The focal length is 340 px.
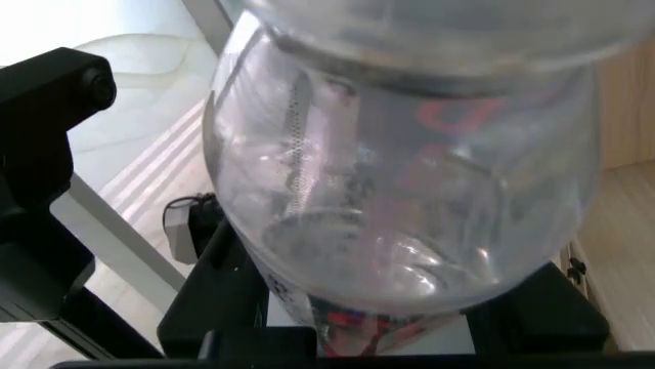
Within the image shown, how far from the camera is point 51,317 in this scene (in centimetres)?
22.1

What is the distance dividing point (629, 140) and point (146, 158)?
1440 millimetres

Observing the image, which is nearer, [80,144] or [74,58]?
[74,58]

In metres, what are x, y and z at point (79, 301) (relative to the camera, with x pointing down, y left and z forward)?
(0.087, 0.179, 0.239)

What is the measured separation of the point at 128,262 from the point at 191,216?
787 millimetres

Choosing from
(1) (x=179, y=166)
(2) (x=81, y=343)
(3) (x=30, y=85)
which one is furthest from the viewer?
(1) (x=179, y=166)

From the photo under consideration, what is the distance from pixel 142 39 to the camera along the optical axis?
4.488 feet

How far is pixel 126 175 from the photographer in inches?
48.59

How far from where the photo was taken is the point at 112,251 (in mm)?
1134

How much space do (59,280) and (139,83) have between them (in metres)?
1.34

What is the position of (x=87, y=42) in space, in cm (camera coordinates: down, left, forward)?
(-49.5, 84.7, 117.3)

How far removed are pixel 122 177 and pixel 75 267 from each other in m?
1.16

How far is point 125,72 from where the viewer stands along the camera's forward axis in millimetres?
1286

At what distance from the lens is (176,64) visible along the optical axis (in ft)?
4.90

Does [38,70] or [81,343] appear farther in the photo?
[81,343]

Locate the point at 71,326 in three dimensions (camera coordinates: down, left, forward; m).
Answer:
(0.105, 0.186, 0.240)

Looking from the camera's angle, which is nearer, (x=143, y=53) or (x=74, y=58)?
(x=74, y=58)

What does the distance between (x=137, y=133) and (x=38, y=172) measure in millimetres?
1290

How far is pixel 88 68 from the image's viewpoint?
0.542 ft

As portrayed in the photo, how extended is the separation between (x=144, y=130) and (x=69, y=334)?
4.052 ft

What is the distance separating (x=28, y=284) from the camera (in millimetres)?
202

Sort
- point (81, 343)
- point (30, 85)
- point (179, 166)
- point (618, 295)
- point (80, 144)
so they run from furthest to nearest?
1. point (179, 166)
2. point (80, 144)
3. point (618, 295)
4. point (81, 343)
5. point (30, 85)

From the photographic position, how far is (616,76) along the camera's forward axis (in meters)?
0.53
